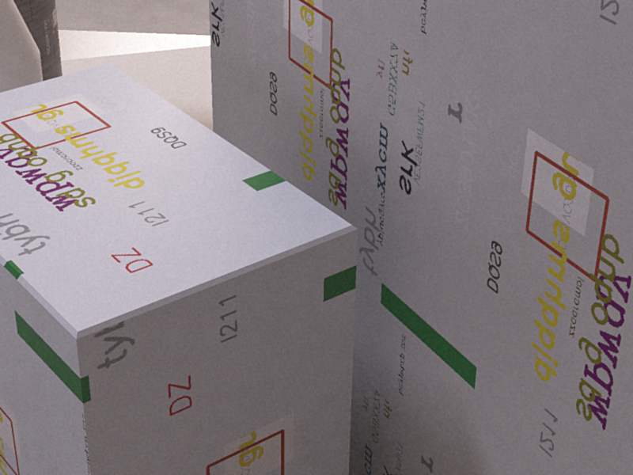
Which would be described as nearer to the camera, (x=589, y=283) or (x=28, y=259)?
(x=589, y=283)

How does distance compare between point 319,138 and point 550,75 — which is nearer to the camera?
point 550,75

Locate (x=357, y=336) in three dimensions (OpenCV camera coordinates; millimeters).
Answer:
(9, 23, 288)

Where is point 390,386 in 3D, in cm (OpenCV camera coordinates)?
(1.6, 3.3, 28.0)

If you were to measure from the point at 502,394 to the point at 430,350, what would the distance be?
0.024 meters

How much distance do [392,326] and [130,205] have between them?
6.3 cm

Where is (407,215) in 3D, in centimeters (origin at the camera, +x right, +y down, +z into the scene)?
(1.8, -0.4, 25.5)

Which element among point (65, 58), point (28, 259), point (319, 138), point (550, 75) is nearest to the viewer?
point (550, 75)

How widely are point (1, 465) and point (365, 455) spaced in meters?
0.085

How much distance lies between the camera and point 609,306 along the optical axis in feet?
0.675

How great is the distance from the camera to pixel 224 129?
1.063 feet

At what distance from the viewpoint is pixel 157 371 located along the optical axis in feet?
0.745

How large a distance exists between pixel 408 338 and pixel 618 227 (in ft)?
0.255

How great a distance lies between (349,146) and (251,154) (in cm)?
5.1

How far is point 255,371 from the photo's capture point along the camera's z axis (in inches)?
9.58

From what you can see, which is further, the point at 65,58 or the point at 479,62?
the point at 65,58

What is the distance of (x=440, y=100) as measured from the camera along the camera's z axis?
0.233 m

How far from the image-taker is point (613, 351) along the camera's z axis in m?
0.208

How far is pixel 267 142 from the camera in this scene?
0.304 meters

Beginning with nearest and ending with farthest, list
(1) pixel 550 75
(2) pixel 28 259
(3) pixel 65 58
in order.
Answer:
1. (1) pixel 550 75
2. (2) pixel 28 259
3. (3) pixel 65 58

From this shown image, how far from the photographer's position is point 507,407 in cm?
24.0

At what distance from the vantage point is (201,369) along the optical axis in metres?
0.234

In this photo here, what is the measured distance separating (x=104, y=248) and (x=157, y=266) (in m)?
0.012
